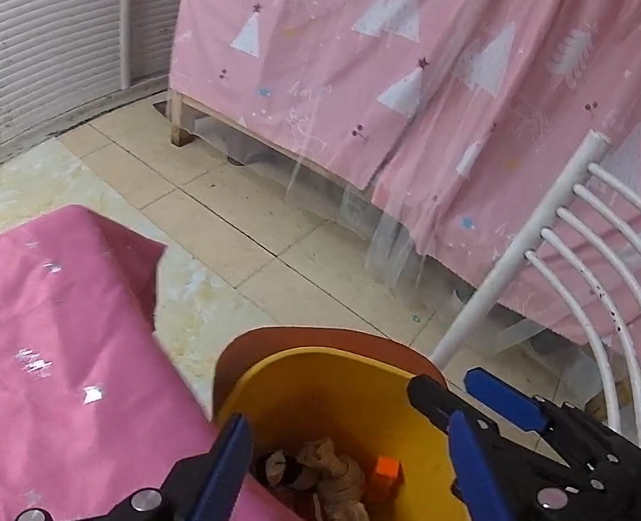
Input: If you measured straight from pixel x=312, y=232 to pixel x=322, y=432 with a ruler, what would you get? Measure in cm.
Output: 104.2 centimeters
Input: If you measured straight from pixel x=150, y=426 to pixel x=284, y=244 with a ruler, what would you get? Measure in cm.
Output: 119.8 centimeters
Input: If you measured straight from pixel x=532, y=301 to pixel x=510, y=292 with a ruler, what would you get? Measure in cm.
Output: 6.6 centimeters
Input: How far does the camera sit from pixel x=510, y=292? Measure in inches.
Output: 40.8 inches
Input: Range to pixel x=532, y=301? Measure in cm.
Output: 100.2 centimeters
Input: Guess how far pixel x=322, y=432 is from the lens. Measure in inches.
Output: 16.9 inches
